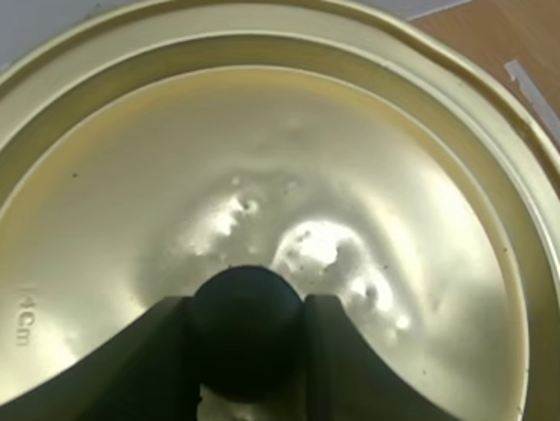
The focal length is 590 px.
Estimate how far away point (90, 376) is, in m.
0.08
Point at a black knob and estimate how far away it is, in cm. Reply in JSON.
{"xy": [244, 312], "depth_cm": 11.4}
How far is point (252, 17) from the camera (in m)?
0.15
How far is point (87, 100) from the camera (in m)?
0.14
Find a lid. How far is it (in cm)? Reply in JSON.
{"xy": [197, 134], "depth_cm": 14.5}
